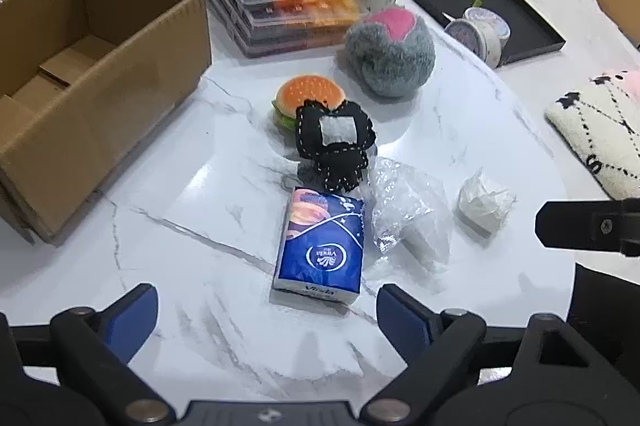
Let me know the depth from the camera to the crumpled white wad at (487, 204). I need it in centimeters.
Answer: The crumpled white wad at (487, 204) sits about 28.5 centimeters away.
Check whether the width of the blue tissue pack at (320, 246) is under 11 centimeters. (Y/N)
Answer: Y
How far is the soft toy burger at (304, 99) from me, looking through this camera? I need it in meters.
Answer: It's roughly 0.319 meters from the lens.
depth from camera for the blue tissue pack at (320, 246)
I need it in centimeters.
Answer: Around 25.5 centimeters.
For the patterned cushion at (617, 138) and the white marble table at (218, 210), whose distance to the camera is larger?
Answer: The patterned cushion sits farther back.
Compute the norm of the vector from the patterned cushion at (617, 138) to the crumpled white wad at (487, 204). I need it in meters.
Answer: Somewhere around 0.794 meters.
